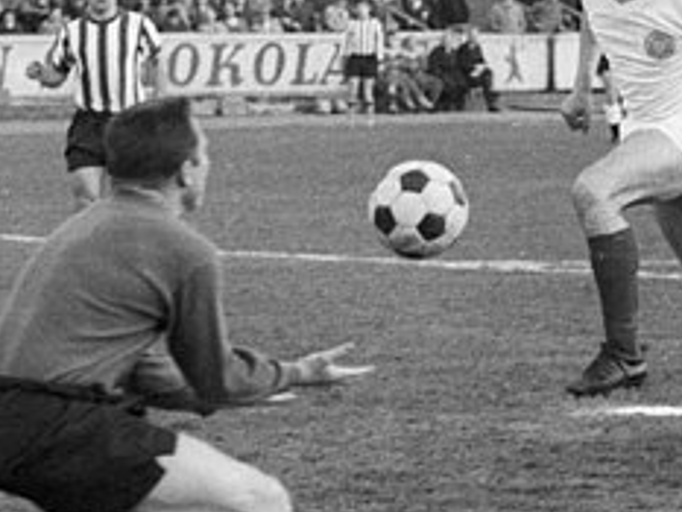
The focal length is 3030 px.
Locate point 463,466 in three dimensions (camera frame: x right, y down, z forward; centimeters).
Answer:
(43, 74, 1060)

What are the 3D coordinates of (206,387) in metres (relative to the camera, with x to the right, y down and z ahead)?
(-0.30, 0.29, 6.63)

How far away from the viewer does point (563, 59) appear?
157 feet

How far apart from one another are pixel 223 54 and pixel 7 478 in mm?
37111

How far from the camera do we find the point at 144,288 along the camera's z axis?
659cm

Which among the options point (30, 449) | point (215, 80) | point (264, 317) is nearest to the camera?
point (30, 449)

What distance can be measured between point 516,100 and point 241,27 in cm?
479

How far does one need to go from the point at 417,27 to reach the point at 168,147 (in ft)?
137

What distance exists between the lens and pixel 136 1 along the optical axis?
43.2 metres

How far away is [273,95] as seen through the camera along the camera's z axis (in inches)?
1746

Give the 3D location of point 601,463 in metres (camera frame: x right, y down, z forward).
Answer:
(0.92, 0.73, 10.64)

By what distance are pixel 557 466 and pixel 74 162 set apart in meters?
8.42

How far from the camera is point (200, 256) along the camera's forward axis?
660 centimetres

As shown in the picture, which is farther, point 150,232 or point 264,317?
point 264,317

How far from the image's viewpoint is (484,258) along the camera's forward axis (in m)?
19.0

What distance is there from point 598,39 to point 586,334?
2.12m

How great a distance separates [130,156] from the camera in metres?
6.68

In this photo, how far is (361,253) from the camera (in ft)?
63.5

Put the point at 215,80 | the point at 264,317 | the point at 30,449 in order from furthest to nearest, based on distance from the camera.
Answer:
the point at 215,80 → the point at 264,317 → the point at 30,449

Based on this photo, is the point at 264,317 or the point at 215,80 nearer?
the point at 264,317

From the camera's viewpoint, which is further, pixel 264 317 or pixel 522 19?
pixel 522 19

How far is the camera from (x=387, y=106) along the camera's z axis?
44.7 meters

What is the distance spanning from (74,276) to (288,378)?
1.72 feet
